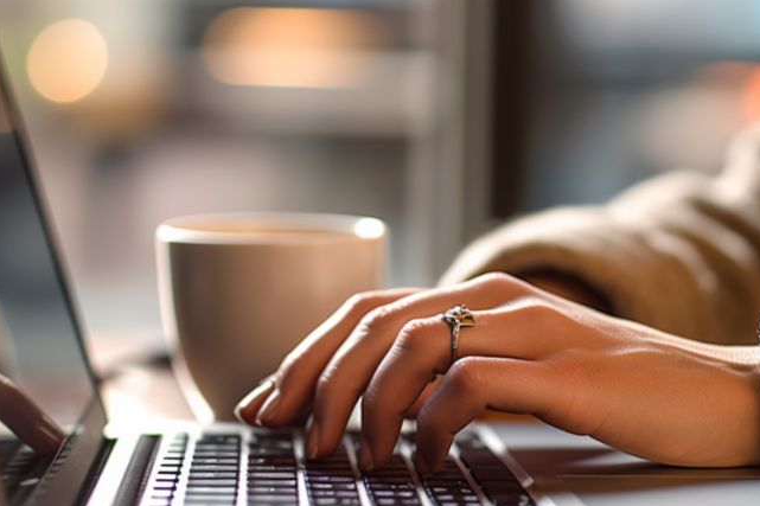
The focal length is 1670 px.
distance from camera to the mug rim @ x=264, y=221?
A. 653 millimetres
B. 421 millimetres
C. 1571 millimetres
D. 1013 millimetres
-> A. 653 millimetres
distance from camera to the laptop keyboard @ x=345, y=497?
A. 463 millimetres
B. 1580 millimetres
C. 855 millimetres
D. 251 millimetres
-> A. 463 millimetres
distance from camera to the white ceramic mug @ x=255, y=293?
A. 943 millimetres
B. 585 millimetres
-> B. 585 millimetres
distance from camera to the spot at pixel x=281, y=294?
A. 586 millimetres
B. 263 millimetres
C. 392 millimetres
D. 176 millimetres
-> A. 586 millimetres
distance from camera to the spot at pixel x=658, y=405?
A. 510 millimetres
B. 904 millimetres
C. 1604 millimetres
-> A. 510 millimetres
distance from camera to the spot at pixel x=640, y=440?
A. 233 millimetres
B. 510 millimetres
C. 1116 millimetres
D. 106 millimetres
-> B. 510 millimetres
